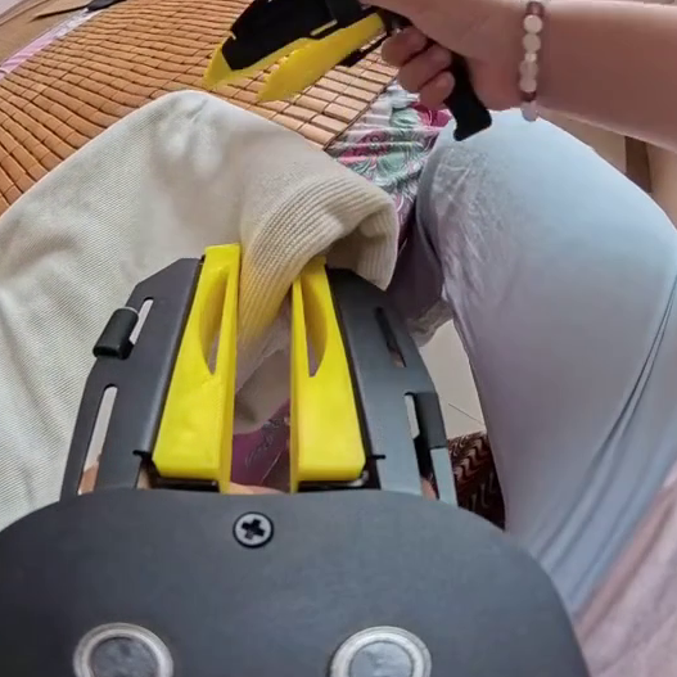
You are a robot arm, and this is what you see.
The z-distance from the camera to the spot at [36, 125] is 42.4 cm.
The camera is separated from the spot at [351, 362] by 8.8 cm.
By my estimate, the spot at [163, 3] is 58.8 cm from the camera.
The spot at [26, 99] lies at roughly 45.5 cm from the camera.
